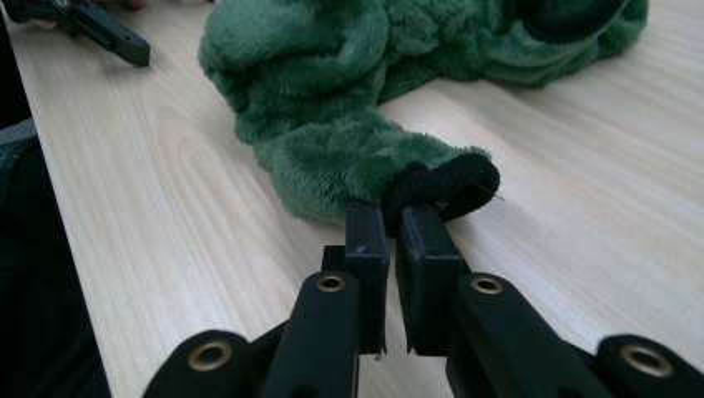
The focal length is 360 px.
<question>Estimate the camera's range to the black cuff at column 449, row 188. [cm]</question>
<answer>About 10.1 centimetres.</answer>
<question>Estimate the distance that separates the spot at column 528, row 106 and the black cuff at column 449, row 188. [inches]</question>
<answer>It's about 4.1 inches.</answer>
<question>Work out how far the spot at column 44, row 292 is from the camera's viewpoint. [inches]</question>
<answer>Around 9.7 inches.</answer>
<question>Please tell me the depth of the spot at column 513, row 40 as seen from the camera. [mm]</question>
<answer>Around 152 millimetres.</answer>
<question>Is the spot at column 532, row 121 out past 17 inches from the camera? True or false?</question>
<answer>false</answer>
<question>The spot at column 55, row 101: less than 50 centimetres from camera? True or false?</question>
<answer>true</answer>
